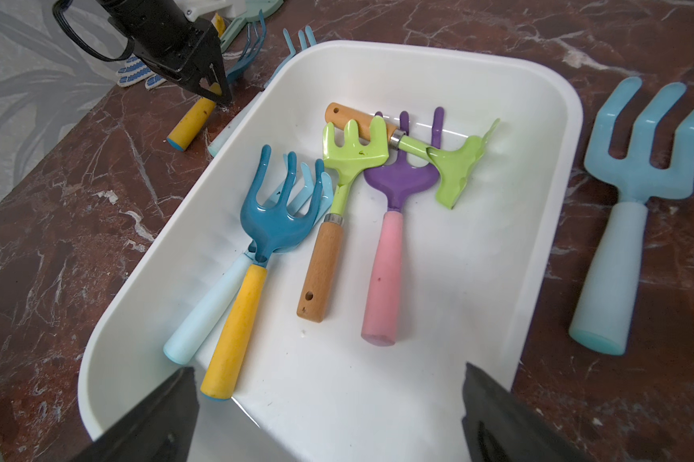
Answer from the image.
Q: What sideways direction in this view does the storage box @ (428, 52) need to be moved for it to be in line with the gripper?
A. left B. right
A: A
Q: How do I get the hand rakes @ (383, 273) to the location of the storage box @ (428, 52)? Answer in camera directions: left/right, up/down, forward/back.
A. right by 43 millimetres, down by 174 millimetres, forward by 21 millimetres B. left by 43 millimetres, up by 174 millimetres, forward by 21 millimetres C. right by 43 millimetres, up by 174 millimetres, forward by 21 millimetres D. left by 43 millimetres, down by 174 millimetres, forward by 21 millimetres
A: C
